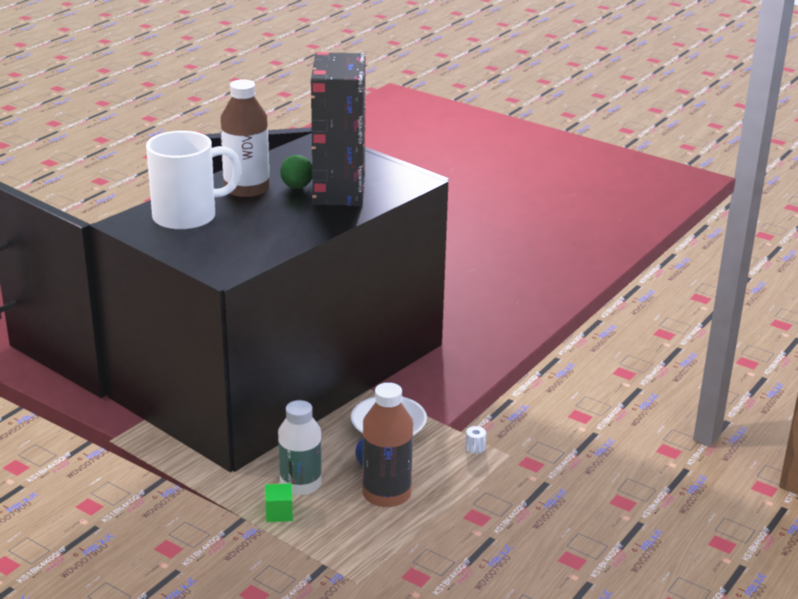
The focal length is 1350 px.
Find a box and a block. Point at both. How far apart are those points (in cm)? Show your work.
Box: at (338, 128), depth ≈ 164.2 cm
Block: at (278, 502), depth ≈ 154.3 cm
Gap in the image plane ≈ 44.4 cm
Depth gap = 164.2 − 154.3 = 9.9 cm
Distance = √(gap in the image plane² + depth gap²) = √(44.4² + 9.9²) = 45.5 cm
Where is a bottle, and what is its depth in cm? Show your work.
Pixel: (300, 449)
Opposite edges: (298, 401), (300, 494)
Apparent span = √((300 − 298)² + (494 − 401)²) = 93 px
Actual span ≈ 11.5 cm
Distance from the camera = focal length × actual span ÷ apparent span = 1350 × 11.5 ÷ 93 = 166.9 cm
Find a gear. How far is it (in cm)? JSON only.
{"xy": [475, 440], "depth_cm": 166.6}
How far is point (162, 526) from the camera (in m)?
2.777
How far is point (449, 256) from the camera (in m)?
2.114
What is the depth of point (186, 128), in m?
4.535
